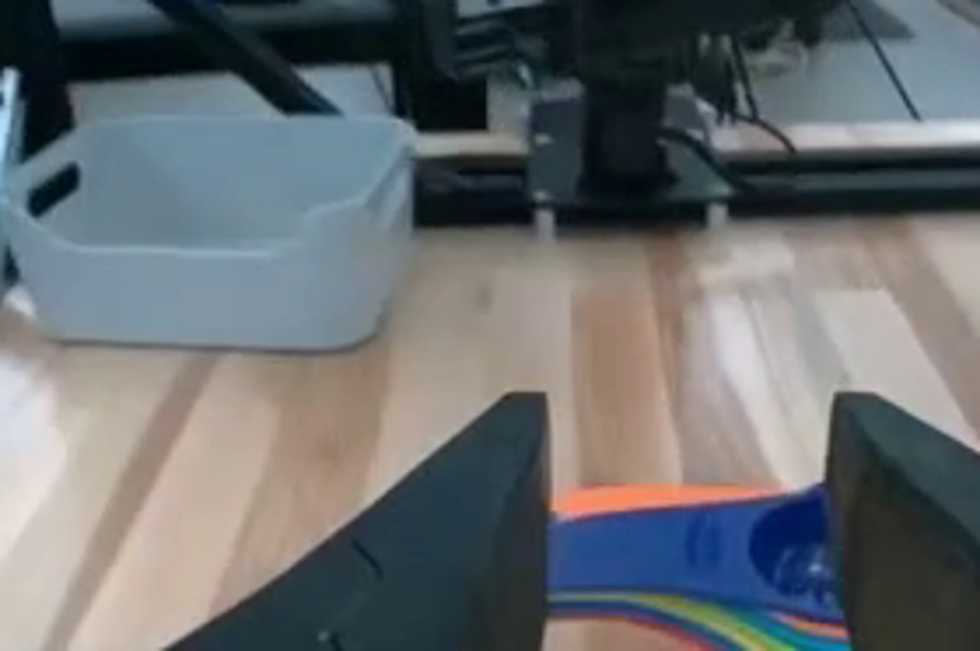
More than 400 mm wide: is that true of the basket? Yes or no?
no
